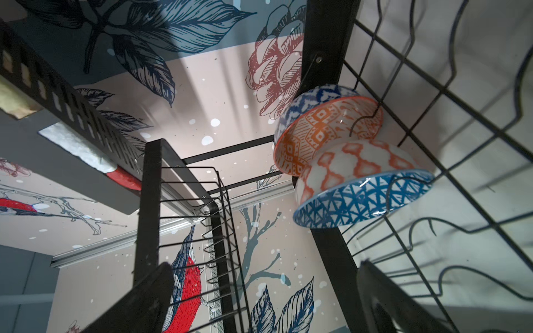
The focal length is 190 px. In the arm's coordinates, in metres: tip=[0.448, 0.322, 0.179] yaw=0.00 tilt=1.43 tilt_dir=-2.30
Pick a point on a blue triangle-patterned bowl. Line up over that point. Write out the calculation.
Blue triangle-patterned bowl: at (363, 198)
Going straight down, the gripper lands at: (506, 205)
Offset right in the image ~ -0.019 m
Offset up in the image ~ -0.109 m (measured parallel to the ground, though from here the point appears above the landing spot)
Image right, in the arm's axes = (cos(yaw), sin(yaw)) = (cos(0.00), sin(0.00)) = (1.000, 0.000)
Image up, in the arm's axes = (-sin(yaw), cos(yaw)) = (0.000, 1.000)
Move = offset right * image right + offset up * image up = -0.019 * (1.000, 0.000) + (-0.109) * (0.000, 1.000) = (-0.019, -0.109) m
Goal = tip + move = (0.448, 0.322) + (-0.019, -0.109) = (0.429, 0.213) m
Length of the move = sqrt((-0.019)**2 + (-0.109)**2) = 0.111 m
Lined up before the move (within 0.02 m)? 0.111 >= 0.02, so no
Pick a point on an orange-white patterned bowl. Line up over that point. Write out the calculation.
Orange-white patterned bowl: at (325, 132)
Going straight down, the gripper lands at: (506, 205)
Offset right in the image ~ -0.106 m
Offset up in the image ~ -0.123 m (measured parallel to the ground, though from here the point appears above the landing spot)
Image right, in the arm's axes = (cos(yaw), sin(yaw)) = (cos(0.00), sin(0.00)) = (1.000, 0.000)
Image up, in the arm's axes = (-sin(yaw), cos(yaw)) = (0.000, 1.000)
Move = offset right * image right + offset up * image up = -0.106 * (1.000, 0.000) + (-0.123) * (0.000, 1.000) = (-0.106, -0.123) m
Goal = tip + move = (0.448, 0.322) + (-0.106, -0.123) = (0.342, 0.199) m
Length of the move = sqrt((-0.106)**2 + (-0.123)**2) = 0.162 m
Lined up before the move (within 0.02 m)? 0.162 >= 0.02, so no
